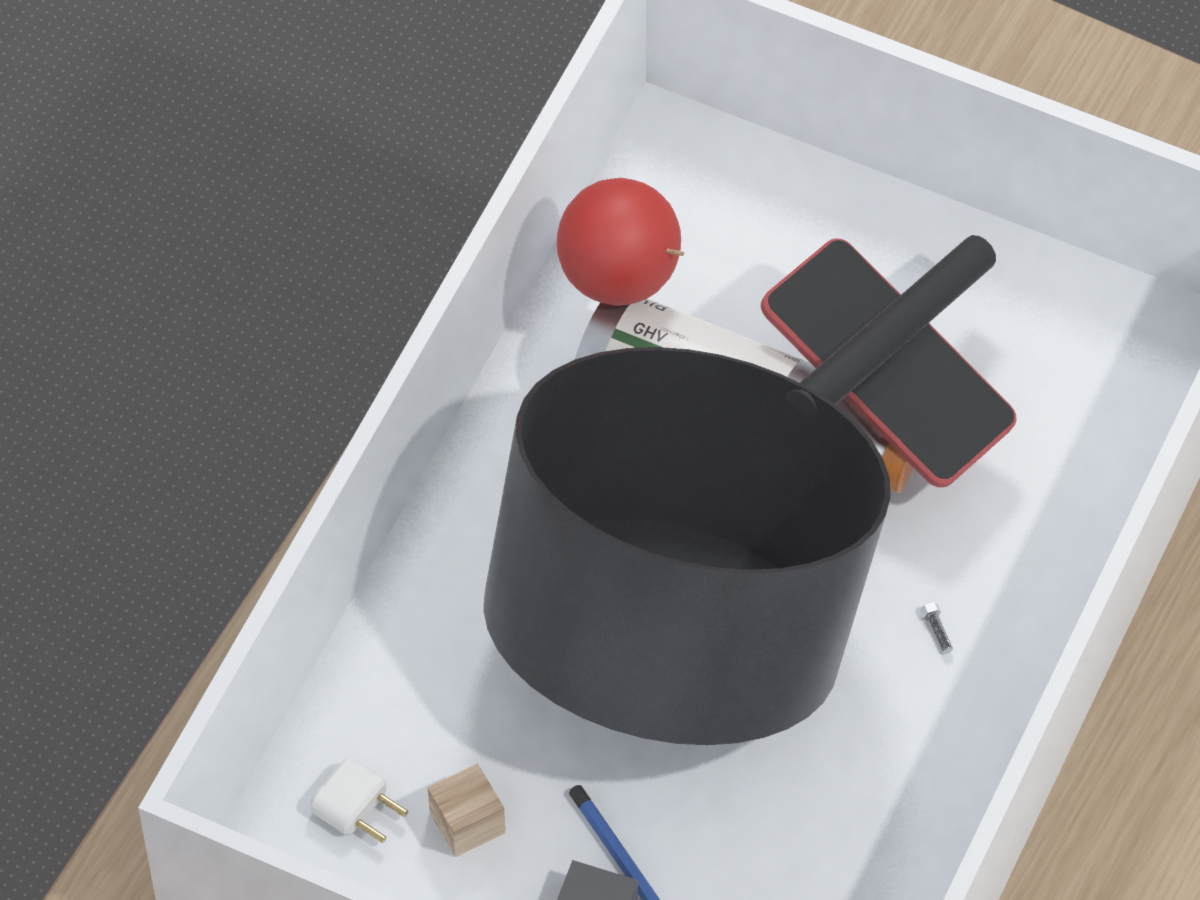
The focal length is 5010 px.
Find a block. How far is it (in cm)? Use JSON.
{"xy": [466, 810], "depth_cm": 264.3}
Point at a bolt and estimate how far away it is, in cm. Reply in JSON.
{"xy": [938, 628], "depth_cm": 272.3}
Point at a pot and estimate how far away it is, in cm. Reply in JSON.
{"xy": [700, 499], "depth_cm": 274.7}
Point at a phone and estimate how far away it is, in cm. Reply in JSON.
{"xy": [910, 384], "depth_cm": 274.1}
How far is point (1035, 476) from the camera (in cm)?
278.0
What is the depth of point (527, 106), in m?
4.018
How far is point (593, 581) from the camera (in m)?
2.560
